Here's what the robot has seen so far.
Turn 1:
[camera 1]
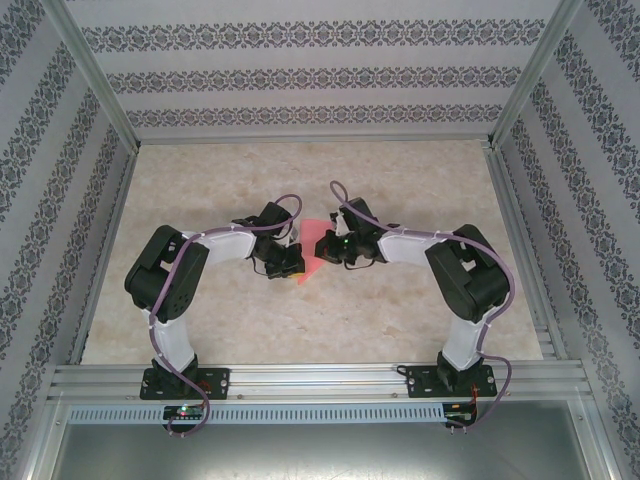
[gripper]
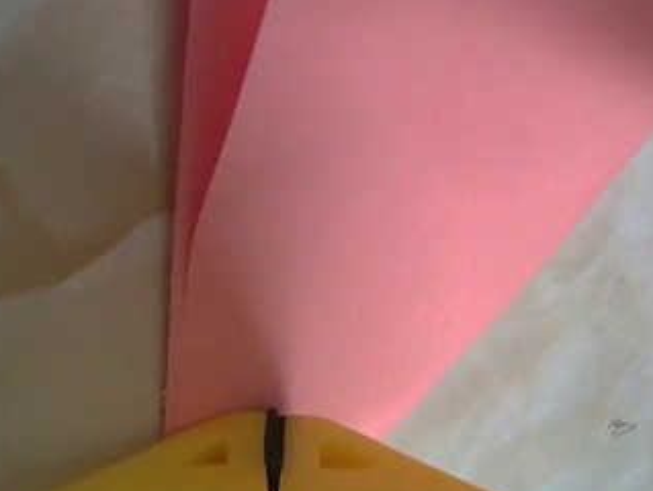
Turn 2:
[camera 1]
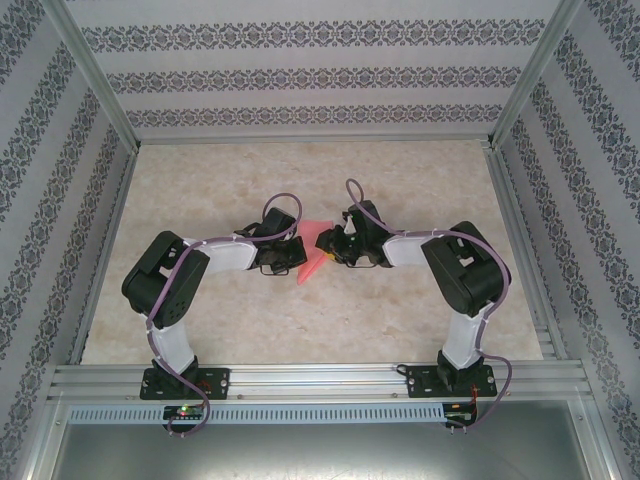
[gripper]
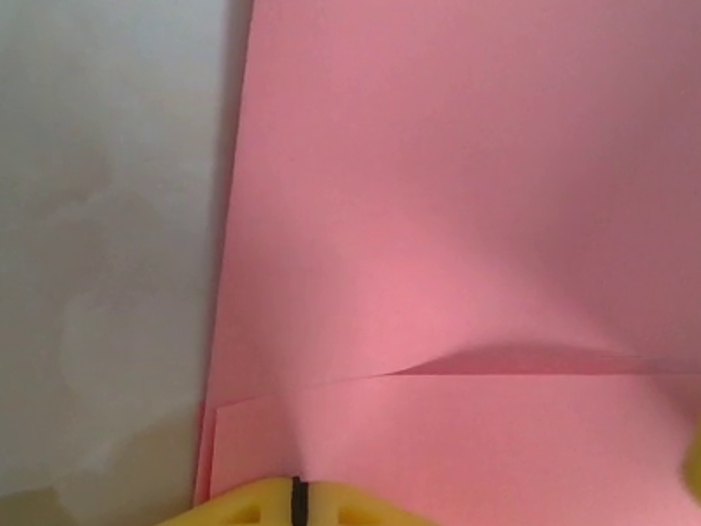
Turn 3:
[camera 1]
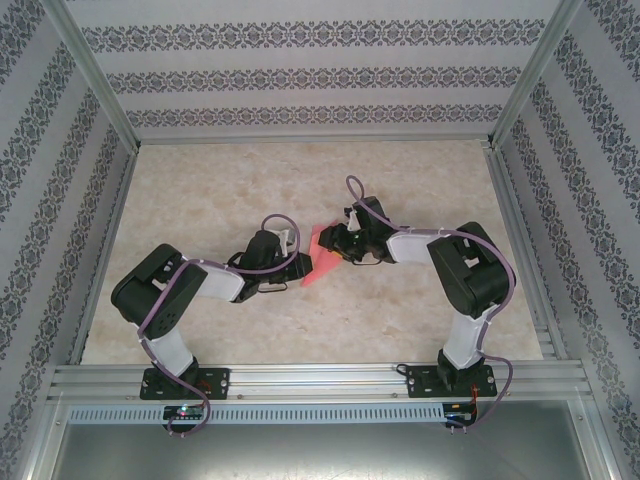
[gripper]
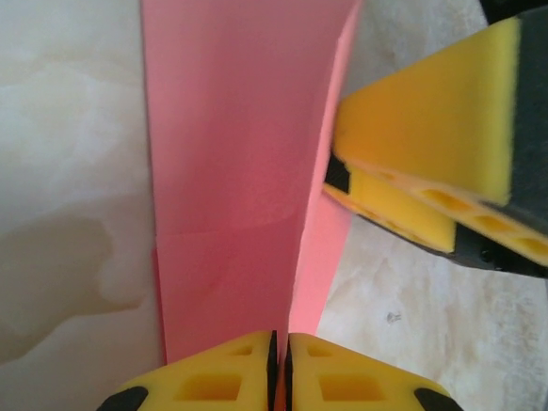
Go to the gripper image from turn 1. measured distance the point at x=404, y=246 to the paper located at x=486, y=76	2 centimetres
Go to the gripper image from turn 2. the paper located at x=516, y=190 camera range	11 centimetres
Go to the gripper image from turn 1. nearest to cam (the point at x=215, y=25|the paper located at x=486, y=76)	the point at x=215, y=25
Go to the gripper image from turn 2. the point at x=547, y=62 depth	10 centimetres
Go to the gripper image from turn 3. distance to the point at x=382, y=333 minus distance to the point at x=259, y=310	6 centimetres
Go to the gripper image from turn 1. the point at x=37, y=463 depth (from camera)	8 centimetres
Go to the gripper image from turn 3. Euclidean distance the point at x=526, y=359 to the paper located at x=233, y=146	42 centimetres
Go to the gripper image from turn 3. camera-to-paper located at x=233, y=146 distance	12 centimetres
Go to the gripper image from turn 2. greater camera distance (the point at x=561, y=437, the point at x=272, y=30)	the point at x=561, y=437
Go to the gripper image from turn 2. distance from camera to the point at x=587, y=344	12 centimetres
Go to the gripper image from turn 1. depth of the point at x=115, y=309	7 centimetres
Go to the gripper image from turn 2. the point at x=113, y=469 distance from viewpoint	8 centimetres
